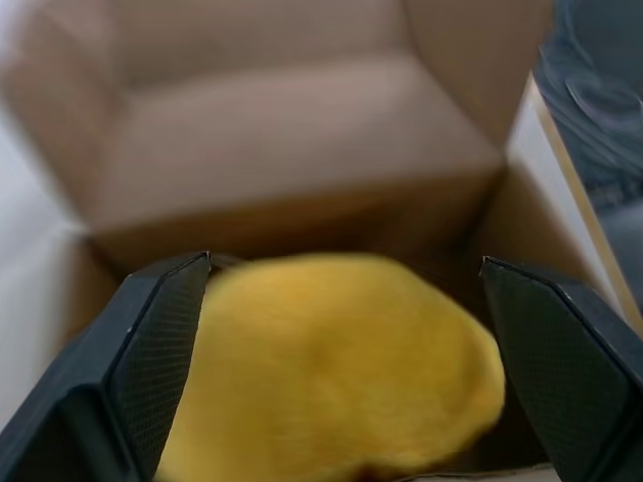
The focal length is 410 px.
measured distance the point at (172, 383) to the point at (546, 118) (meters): 0.209
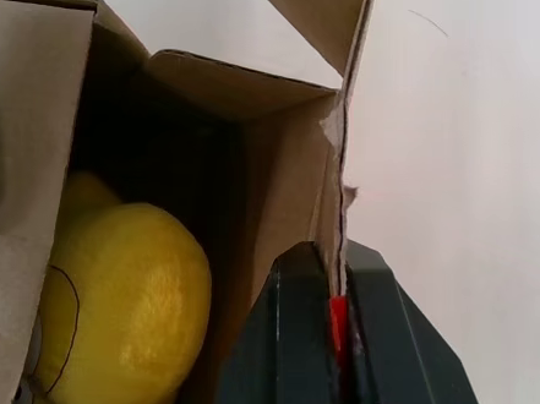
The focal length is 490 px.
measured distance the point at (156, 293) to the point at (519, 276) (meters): 0.150
